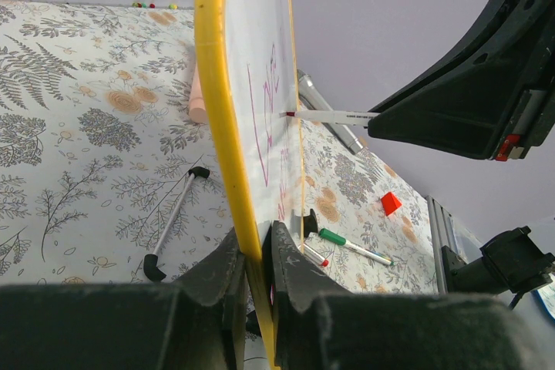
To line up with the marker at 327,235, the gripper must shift right.
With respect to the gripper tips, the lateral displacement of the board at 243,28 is 0.4 cm left.
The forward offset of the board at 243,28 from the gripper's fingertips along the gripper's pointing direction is 2.0 cm.
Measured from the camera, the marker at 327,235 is 44.6 cm away.
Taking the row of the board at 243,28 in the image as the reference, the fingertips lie below it.
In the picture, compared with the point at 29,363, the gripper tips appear higher.
